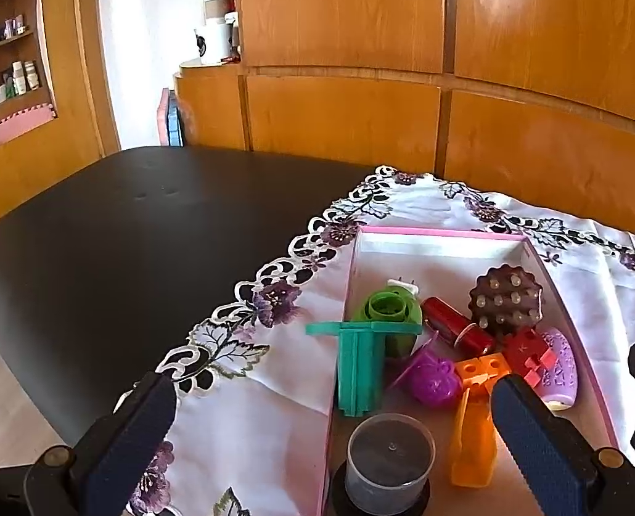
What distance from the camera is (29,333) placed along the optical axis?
0.329 meters

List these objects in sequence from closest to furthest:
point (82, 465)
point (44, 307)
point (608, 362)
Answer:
point (82, 465) < point (608, 362) < point (44, 307)

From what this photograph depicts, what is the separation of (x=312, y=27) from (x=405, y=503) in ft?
2.109

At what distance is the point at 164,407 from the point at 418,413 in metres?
0.189

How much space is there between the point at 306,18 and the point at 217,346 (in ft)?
1.753

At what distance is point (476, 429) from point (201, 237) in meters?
0.374

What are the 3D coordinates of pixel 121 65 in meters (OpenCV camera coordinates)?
(-0.925, -0.901, 1.442)

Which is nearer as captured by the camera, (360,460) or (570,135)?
(360,460)

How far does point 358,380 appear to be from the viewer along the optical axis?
8.66 inches

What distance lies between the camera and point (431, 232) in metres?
0.378

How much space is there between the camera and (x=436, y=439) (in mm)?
218

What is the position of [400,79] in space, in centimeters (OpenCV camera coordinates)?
(12.8, -28.1, 54.0)

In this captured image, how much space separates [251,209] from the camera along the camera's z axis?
19.96 inches

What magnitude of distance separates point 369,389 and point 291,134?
0.566 m

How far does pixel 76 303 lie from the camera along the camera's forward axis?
1.198 feet

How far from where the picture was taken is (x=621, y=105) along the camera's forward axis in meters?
0.382

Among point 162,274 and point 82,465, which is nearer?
point 82,465

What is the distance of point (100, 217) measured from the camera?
533 millimetres

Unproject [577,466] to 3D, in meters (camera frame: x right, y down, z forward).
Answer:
(0.055, 0.045, 0.058)

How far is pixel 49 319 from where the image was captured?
344mm

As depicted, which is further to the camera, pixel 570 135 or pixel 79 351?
pixel 570 135

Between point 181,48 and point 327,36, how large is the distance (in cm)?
100.8

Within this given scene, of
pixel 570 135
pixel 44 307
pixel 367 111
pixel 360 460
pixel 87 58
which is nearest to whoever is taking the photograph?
pixel 360 460
